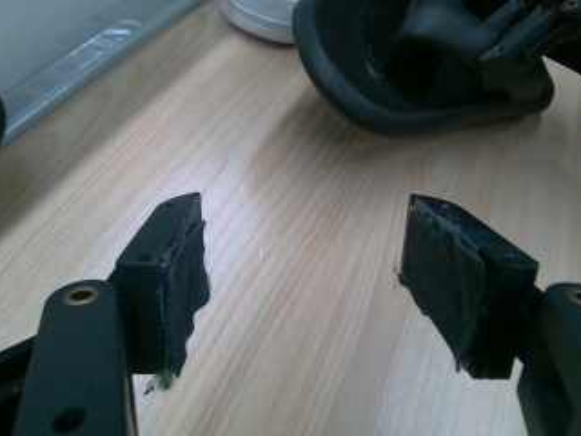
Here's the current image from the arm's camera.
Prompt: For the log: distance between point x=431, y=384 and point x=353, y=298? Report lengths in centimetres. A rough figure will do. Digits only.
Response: 6

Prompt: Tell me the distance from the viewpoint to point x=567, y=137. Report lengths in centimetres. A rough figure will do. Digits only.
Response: 37

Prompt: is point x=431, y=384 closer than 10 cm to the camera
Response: no

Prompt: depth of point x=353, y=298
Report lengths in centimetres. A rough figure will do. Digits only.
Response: 23

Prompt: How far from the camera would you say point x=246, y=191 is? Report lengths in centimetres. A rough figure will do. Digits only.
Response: 24

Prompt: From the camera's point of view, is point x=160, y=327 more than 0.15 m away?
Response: no

